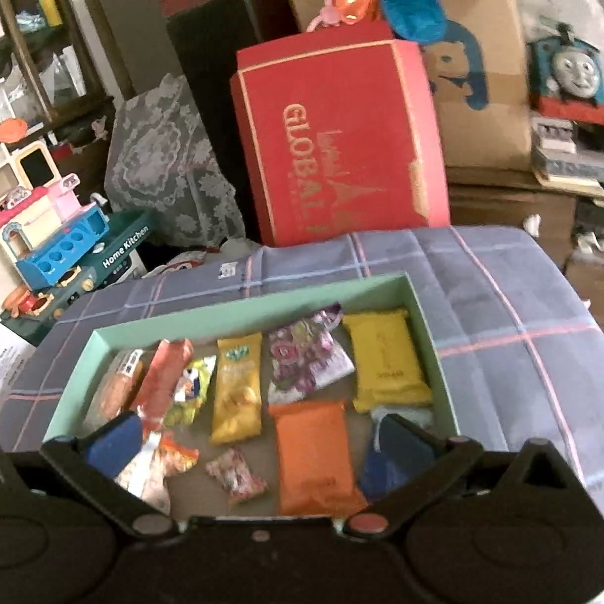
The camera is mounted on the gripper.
- farthest of the green tray and the orange pack at 313,456: the green tray
- camera range to the blue plaid cloth: 33.7 centimeters
- the green tray at 418,319 → the purple candy bag at 303,362 length: 11.5 centimeters
- the yellow bar width across: 4.7 centimeters
- camera depth of the purple candy bag: 33.9 centimeters
- the red box depth: 53.4 centimeters
